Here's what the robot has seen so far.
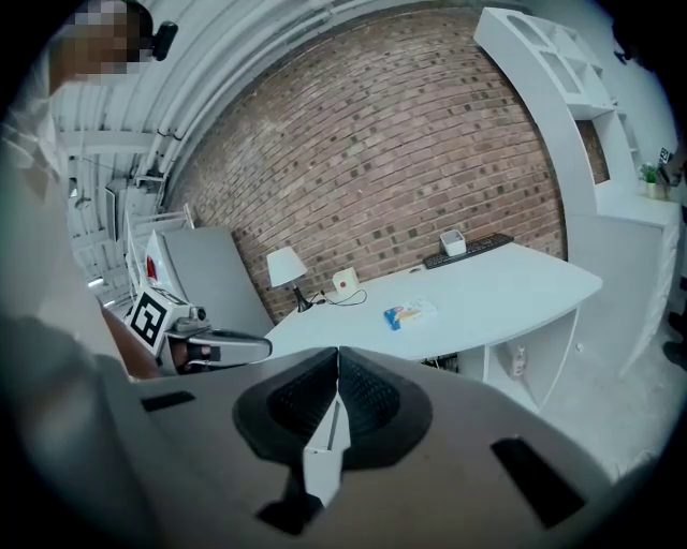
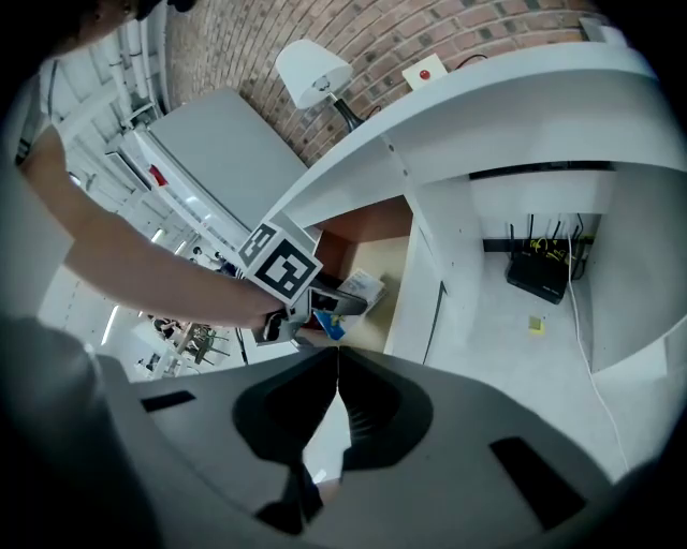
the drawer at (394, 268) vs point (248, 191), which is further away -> point (248, 191)
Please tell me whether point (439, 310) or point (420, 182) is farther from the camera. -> point (439, 310)
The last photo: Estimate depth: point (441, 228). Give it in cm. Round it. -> approximately 24 centimeters
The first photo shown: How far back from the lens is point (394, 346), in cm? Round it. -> approximately 36 centimeters
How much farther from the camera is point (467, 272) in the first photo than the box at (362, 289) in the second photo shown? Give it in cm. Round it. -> 20 centimeters
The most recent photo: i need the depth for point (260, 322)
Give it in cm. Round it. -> approximately 20 centimeters
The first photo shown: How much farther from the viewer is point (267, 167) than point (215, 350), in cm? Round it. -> approximately 78 centimeters
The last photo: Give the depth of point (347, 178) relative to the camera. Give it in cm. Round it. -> approximately 21 centimeters
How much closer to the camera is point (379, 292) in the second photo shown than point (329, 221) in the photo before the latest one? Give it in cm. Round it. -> 63 centimeters
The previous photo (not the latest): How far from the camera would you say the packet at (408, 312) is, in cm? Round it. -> approximately 43 centimeters
